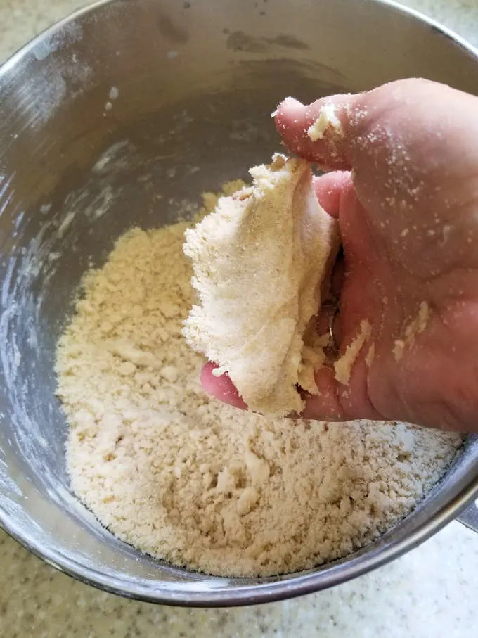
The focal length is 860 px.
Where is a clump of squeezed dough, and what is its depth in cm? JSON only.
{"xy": [263, 285], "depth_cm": 30.4}
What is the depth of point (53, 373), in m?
0.356
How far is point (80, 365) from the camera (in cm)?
35.7
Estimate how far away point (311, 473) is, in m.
0.318
